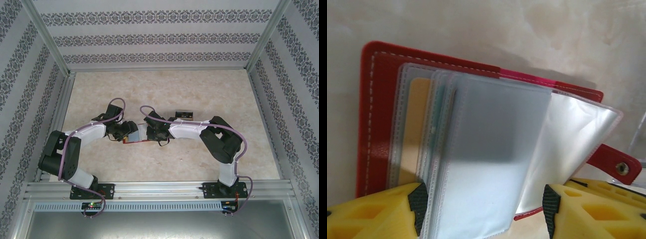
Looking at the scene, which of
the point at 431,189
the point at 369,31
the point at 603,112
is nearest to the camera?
the point at 369,31

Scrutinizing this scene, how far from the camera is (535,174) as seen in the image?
12.9 centimetres

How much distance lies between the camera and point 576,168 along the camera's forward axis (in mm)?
150

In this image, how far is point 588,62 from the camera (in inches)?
5.56

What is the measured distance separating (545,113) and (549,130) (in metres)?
0.015

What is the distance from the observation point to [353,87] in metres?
0.074

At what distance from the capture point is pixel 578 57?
134mm

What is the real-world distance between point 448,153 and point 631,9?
17.3 cm

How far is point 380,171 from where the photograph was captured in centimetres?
8.3

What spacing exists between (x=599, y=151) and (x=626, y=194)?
0.037 metres

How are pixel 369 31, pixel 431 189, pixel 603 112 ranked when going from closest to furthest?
pixel 369 31 → pixel 431 189 → pixel 603 112

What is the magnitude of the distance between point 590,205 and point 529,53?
0.267 ft

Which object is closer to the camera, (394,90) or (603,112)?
(394,90)

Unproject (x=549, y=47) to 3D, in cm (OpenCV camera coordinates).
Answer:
(4.0, -4.5, 11.8)

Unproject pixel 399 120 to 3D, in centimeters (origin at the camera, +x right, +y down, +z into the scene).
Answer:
(-3.4, 0.0, 7.9)

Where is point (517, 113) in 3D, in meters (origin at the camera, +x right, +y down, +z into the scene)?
(0.017, -0.004, 0.097)

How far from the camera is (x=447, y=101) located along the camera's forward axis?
0.261 feet

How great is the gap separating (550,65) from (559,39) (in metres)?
0.016

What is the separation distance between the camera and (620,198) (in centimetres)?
14.6

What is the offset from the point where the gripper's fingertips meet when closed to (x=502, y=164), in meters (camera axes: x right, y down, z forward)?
(0.009, -0.011, 0.010)

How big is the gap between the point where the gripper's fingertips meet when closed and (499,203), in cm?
2.7

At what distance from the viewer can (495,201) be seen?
0.113 meters

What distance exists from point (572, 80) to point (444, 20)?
0.319 feet

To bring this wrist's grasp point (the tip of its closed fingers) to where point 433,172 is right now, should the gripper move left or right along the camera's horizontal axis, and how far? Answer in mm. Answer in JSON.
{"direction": "left", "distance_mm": 23}

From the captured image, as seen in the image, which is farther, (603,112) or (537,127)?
(603,112)

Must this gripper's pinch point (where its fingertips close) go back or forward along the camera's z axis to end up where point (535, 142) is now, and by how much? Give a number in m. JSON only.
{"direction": "forward", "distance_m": 0.019}

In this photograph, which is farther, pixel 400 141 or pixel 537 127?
pixel 537 127
